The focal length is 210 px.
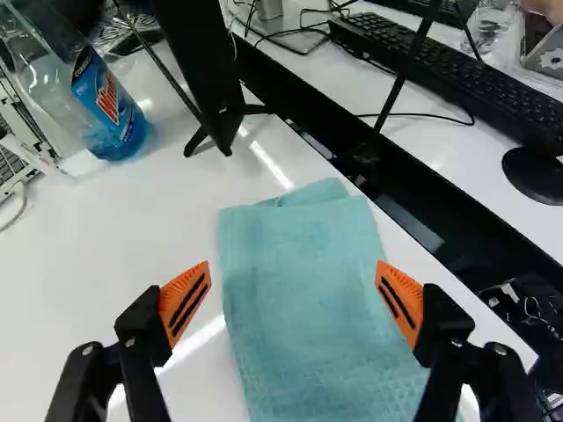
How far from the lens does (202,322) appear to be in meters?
0.208

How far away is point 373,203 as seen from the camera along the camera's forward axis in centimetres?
25.8

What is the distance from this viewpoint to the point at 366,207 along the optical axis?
0.235 metres

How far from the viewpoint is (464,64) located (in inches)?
12.89

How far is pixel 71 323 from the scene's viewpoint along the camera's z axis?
0.698ft

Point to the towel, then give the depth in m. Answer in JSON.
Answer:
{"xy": [304, 298], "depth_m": 0.201}

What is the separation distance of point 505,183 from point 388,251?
7.05 inches

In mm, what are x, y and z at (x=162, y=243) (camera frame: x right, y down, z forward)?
(-152, 30, 249)

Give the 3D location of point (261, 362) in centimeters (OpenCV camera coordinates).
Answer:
(-2.4, 12.4, 18.0)

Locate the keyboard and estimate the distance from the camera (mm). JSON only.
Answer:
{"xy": [448, 78], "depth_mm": 307}

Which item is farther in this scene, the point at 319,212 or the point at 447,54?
the point at 447,54

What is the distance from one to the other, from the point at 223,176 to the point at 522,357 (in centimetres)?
37.0

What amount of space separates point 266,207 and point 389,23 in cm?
46.8

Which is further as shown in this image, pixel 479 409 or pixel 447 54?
pixel 447 54

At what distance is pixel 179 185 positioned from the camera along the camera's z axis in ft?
0.942

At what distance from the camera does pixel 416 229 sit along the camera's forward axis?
0.249 m

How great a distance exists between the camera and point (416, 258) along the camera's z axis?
226 mm

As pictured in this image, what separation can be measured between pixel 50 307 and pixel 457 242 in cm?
46.3

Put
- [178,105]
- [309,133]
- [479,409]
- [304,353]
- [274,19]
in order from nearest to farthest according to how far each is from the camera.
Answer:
[479,409]
[304,353]
[309,133]
[178,105]
[274,19]
